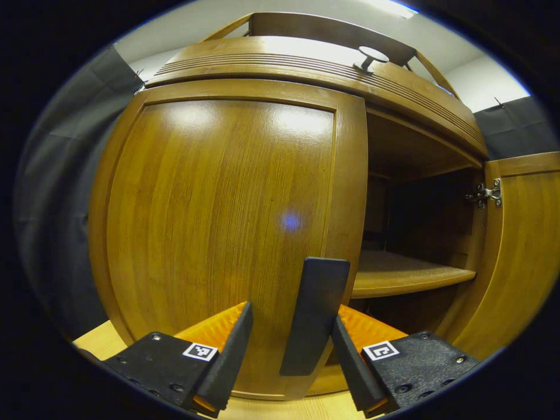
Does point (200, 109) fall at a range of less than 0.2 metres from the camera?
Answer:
Yes.
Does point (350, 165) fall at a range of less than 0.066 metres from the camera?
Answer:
No.
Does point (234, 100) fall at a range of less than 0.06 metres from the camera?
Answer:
No.
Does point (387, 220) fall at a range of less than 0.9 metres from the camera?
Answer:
Yes.
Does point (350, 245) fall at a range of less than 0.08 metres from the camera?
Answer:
No.
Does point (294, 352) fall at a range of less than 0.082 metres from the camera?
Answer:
No.
